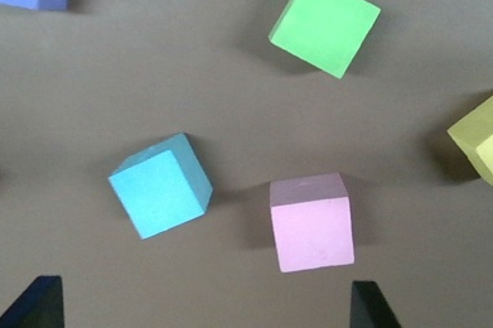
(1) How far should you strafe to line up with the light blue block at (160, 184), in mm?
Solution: 53 millimetres to the left
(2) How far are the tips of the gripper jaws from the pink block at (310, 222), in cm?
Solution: 24 centimetres
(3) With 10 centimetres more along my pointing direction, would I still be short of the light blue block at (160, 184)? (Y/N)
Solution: Y
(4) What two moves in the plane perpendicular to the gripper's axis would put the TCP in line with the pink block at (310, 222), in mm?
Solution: 69 millimetres to the right; 41 millimetres down
